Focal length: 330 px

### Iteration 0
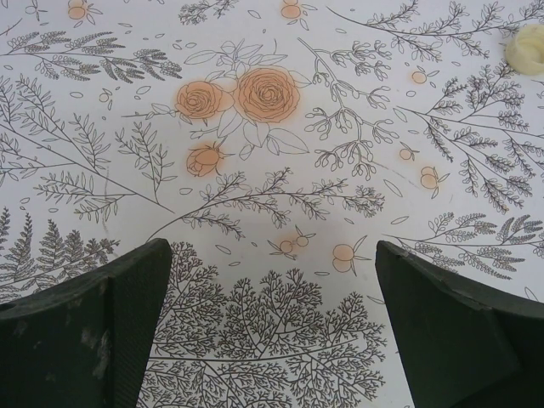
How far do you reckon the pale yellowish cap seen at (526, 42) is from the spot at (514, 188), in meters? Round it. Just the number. 0.10
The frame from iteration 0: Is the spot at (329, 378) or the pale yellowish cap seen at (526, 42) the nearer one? spot at (329, 378)

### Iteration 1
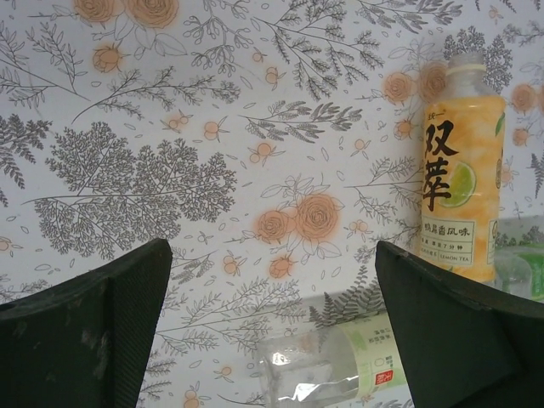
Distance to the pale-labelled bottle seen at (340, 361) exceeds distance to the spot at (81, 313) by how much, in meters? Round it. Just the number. 0.20
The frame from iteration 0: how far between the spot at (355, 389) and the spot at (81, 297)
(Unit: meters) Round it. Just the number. 0.14
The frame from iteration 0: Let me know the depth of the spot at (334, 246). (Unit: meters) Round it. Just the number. 0.18
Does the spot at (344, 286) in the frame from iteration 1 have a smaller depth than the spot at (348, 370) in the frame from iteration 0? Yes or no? No.
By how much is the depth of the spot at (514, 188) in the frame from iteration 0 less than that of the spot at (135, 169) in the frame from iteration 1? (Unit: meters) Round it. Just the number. 0.08
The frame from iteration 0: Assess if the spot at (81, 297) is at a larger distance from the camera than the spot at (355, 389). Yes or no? No.
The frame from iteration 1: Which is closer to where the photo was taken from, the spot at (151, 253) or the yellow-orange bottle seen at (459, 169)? spot at (151, 253)
